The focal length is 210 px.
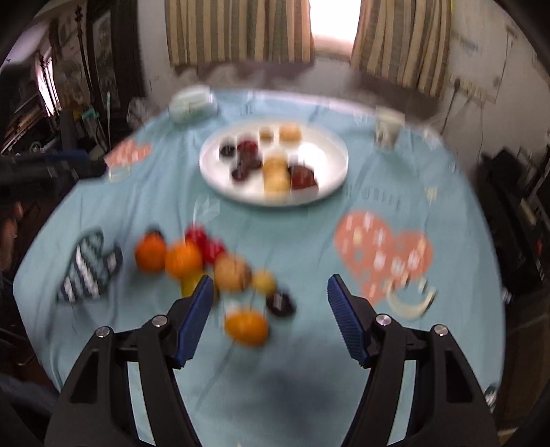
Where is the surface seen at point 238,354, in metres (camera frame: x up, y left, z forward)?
(-0.130, 0.035, 0.182)

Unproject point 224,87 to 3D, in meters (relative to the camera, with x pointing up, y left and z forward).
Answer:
(0.839, 0.293, 1.077)

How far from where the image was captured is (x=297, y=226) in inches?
11.07

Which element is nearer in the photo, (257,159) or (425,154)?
(257,159)

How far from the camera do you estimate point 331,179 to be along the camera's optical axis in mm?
320

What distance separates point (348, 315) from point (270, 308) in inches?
5.15

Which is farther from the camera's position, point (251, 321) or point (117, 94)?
point (117, 94)

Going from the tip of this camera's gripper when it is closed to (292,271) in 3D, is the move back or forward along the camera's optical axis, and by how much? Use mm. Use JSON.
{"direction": "forward", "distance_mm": 111}

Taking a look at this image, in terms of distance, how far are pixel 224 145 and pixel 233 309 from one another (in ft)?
0.94

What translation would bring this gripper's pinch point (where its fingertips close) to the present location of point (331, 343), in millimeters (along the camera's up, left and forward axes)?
(-86, -60, 59)

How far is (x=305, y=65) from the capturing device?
0.85 metres

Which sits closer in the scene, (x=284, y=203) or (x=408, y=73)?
(x=284, y=203)

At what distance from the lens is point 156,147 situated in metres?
0.42

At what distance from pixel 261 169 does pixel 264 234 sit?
0.12 meters

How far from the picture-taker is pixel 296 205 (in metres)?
0.30

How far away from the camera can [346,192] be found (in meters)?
0.32

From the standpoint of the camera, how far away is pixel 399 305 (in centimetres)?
20.7

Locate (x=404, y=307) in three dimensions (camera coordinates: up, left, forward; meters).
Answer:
(-0.099, -0.159, 0.205)

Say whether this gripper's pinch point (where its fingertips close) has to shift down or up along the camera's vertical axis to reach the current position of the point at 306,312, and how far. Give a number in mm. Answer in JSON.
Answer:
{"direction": "down", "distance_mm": 57}

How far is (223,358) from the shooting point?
178 millimetres

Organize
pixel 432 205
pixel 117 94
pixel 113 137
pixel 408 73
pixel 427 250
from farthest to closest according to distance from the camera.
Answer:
pixel 113 137 > pixel 117 94 > pixel 408 73 > pixel 432 205 > pixel 427 250

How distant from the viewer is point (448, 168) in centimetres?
36.5

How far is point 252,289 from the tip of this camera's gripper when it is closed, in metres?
0.11

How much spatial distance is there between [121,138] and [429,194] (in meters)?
1.95

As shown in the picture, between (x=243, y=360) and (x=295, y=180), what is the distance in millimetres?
231

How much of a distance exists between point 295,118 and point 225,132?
199 mm

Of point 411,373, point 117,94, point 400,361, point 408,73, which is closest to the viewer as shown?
point 400,361
